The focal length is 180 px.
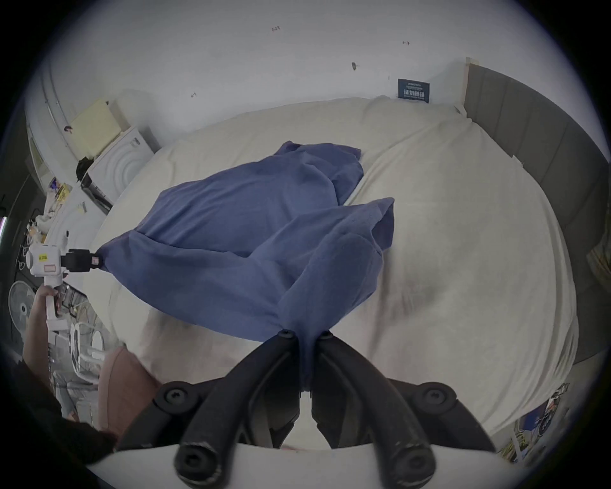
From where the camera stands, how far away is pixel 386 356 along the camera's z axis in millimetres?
175

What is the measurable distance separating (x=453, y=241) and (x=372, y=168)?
0.668 ft

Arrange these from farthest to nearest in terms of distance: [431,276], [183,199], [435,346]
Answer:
[183,199] > [431,276] > [435,346]

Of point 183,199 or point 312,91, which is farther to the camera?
point 312,91

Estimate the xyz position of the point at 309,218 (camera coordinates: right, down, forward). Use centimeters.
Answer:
(0.6, -3.7, 24.6)

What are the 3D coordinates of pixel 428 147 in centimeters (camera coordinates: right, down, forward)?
(30.4, -24.1, 33.6)

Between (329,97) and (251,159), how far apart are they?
68.0cm

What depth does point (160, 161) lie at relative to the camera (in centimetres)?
73.5

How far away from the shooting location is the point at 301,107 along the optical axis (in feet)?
2.204

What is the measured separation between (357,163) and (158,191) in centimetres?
68.3

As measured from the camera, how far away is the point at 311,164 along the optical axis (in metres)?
0.323

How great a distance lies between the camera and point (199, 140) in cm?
72.7

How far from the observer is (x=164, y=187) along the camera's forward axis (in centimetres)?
51.2

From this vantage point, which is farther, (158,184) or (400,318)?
(158,184)

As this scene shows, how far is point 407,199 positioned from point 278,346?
0.303m

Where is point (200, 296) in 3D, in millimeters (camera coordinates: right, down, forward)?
(-157, 78, 237)

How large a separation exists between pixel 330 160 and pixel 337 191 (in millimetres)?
83

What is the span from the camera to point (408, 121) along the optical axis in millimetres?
441

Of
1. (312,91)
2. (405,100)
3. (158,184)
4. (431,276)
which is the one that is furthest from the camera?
(312,91)

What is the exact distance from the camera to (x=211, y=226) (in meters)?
0.315

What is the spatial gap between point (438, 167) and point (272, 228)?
367mm

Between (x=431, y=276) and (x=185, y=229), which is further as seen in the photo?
(x=185, y=229)

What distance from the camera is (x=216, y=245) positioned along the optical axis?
28.5 cm
